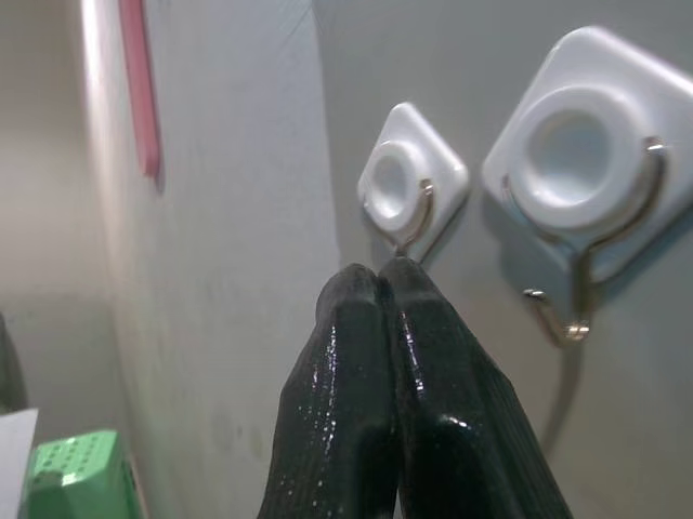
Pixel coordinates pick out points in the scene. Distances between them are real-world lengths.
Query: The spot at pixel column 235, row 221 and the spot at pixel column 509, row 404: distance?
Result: 269 millimetres
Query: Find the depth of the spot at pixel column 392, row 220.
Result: 143 millimetres
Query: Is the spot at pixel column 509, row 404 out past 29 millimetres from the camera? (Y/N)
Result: Y
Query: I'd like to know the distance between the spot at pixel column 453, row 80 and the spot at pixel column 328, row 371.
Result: 95 millimetres
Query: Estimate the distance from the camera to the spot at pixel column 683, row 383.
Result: 79 millimetres
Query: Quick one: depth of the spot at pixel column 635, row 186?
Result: 80 millimetres
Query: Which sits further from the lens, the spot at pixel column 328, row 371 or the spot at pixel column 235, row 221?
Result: the spot at pixel column 235, row 221
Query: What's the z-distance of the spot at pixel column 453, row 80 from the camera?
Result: 123 millimetres
